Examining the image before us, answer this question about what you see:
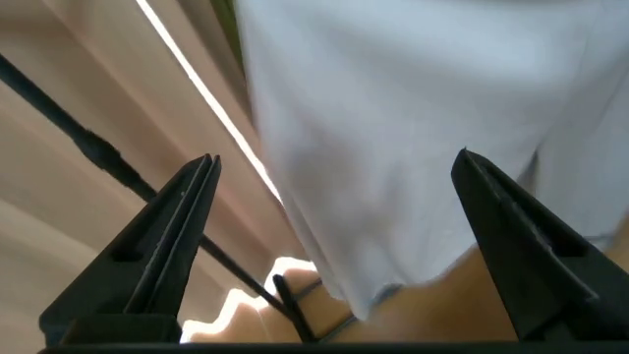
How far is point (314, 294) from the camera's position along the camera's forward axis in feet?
3.46

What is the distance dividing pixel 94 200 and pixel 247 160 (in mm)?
337

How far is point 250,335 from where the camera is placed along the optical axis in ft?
3.46

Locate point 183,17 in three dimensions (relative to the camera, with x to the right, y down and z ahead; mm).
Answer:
(-195, -245, 485)

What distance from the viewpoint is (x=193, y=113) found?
0.64 m

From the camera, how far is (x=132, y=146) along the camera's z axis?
0.64m

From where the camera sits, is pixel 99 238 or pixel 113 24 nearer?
pixel 113 24

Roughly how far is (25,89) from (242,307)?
96.7 centimetres

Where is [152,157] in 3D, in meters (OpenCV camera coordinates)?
(-0.343, -0.040, 0.689)

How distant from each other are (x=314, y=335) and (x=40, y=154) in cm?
84.0

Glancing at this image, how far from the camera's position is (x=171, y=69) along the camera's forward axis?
55.7cm

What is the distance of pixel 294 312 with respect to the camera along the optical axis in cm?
103.3

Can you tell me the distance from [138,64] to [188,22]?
133mm

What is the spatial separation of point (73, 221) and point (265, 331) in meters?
0.67

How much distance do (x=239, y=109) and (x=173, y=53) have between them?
15.9 cm

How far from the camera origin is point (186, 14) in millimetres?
487

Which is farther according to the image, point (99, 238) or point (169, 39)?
point (99, 238)

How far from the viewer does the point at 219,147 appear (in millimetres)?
722

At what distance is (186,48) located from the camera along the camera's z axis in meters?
0.53

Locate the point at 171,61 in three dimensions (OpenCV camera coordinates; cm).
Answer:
(-23.9, -19.8, 54.4)
